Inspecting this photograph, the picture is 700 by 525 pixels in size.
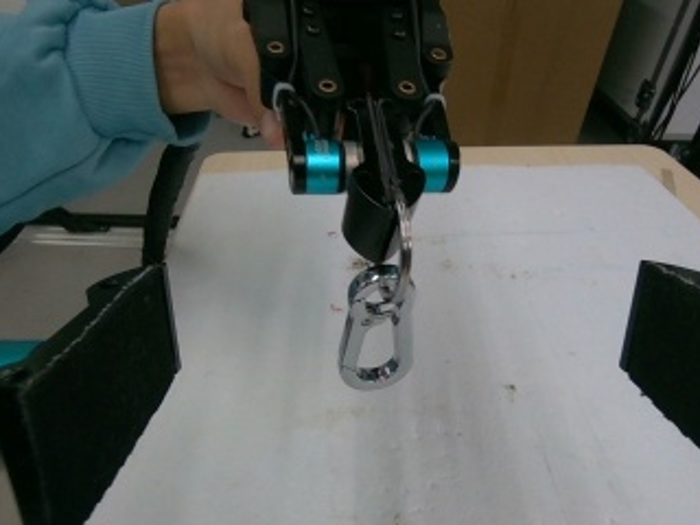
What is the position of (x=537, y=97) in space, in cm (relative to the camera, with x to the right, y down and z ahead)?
(72.1, -63.7, 182.8)

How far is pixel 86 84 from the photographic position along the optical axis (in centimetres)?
25.9

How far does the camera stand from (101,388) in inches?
2.62

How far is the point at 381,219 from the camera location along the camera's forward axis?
0.120 m

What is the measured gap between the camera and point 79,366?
0.062 meters

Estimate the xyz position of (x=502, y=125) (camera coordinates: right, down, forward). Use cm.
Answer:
(60.5, -54.4, 188.9)

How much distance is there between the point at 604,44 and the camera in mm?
1727

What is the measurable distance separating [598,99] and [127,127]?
2488 millimetres

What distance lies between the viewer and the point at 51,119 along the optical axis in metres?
0.263

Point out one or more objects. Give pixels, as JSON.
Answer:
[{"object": "silver carabiner", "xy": [375, 335]}]

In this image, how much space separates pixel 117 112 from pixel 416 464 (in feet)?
0.849

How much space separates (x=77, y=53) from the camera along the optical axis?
25.7cm

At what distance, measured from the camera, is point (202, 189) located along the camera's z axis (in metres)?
0.502

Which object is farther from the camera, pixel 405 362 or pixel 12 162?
pixel 12 162

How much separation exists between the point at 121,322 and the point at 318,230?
37.1 centimetres

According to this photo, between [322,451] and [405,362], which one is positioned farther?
[322,451]

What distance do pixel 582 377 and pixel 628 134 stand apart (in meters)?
2.091

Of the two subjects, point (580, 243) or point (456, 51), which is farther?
point (456, 51)
